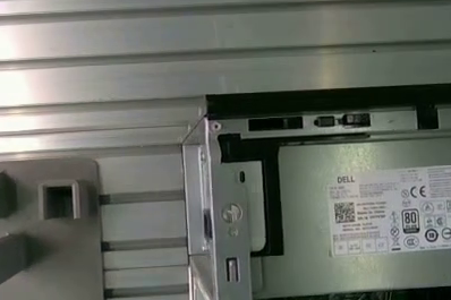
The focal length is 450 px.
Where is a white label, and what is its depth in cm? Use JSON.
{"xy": [389, 211], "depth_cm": 22.7}
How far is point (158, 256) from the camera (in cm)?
38.2
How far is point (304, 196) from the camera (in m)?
0.226
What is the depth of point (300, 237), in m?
0.225
